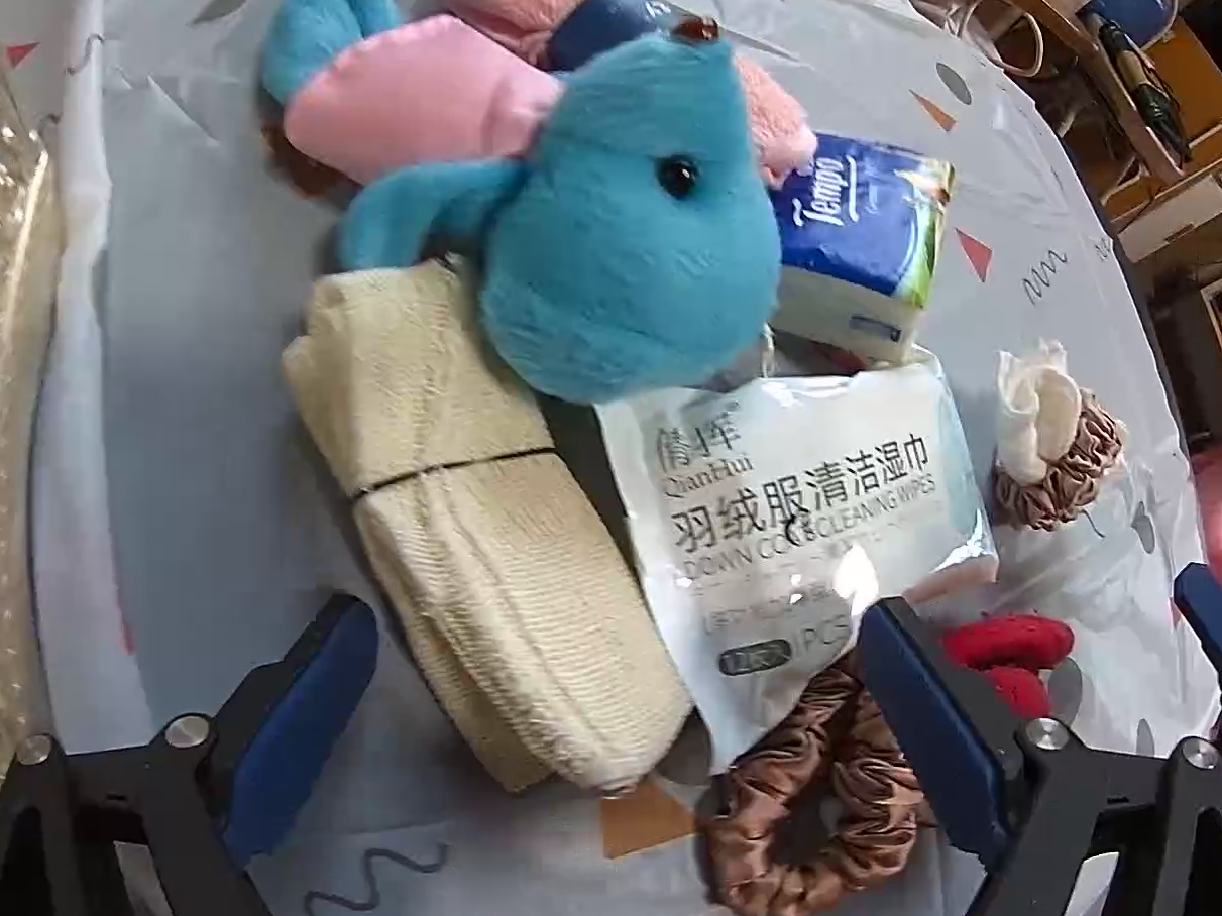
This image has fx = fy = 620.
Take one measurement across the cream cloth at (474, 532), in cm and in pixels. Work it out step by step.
Physical size ≈ 4.2 cm
Opposite edges: (382, 583), (572, 478)
Size in the image = √((572 - 382)² + (583 - 478)²) = 217 px
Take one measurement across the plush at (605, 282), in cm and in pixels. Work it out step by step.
Physical size ≈ 5.1 cm
Opposite edges: (530, 148), (664, 386)
Size in the image = √((664 - 530)² + (386 - 148)²) = 273 px
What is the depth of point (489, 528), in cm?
10.8
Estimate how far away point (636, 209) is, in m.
0.101
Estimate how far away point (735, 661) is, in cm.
11.7
